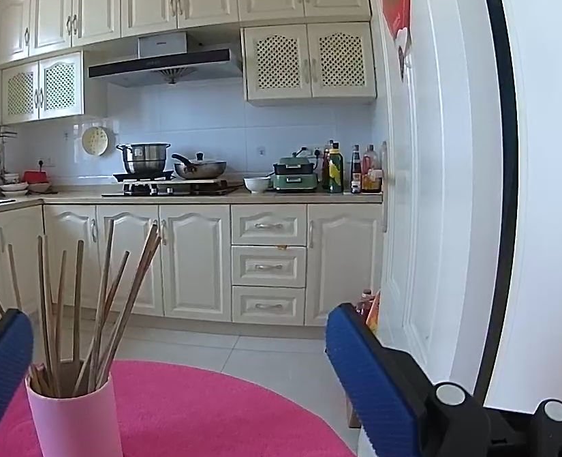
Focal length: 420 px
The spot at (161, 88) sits 265.3 cm from the camera.
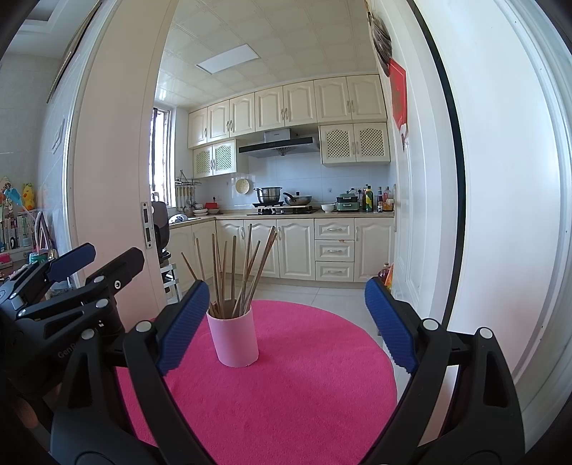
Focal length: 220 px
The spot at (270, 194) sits 264.4 cm from the camera.
